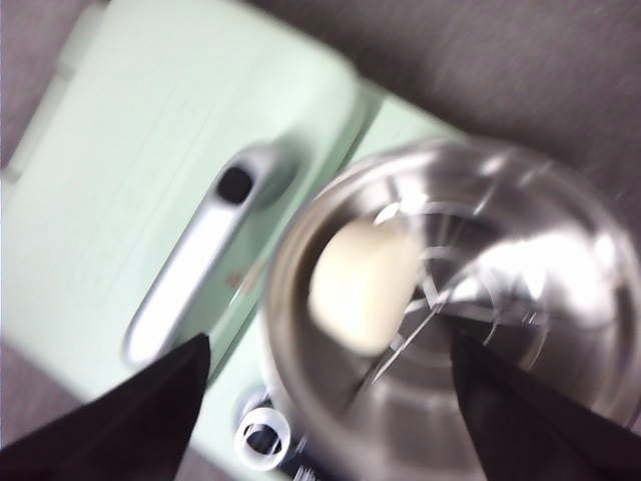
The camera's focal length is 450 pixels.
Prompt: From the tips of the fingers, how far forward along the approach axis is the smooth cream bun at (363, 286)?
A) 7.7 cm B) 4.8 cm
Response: A

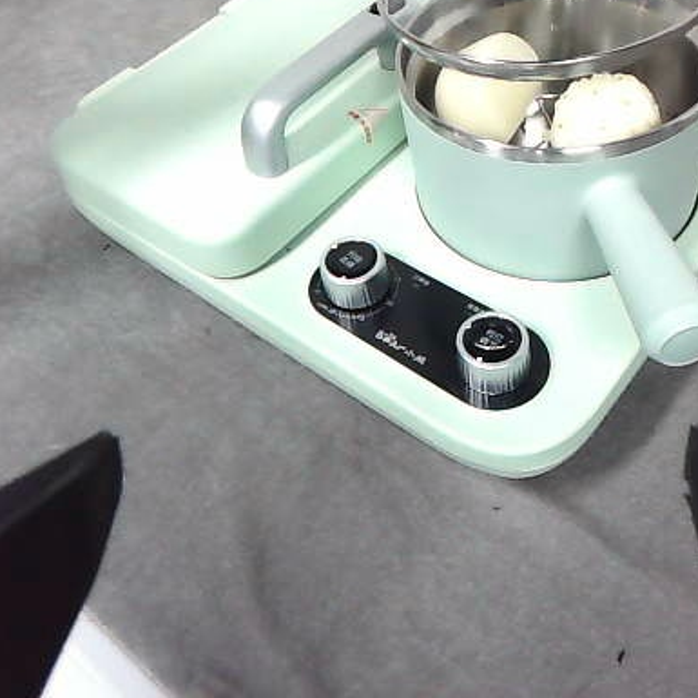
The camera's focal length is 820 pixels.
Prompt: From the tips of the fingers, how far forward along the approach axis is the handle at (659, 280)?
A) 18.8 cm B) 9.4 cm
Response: A

